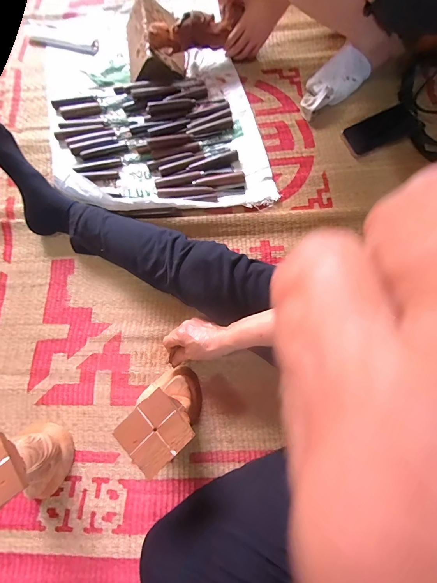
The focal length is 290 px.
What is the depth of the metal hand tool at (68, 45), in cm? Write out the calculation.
Edge pixels: (30, 44), (99, 48)
Real span across the line of sight ≈ 17.4 cm
Span in pixels = √((99 − 30)² + (48 − 44)²) = 69 px
Distance = focal length × real span / span in pixels = 290 × 17.4 / 69 = 73.1 cm
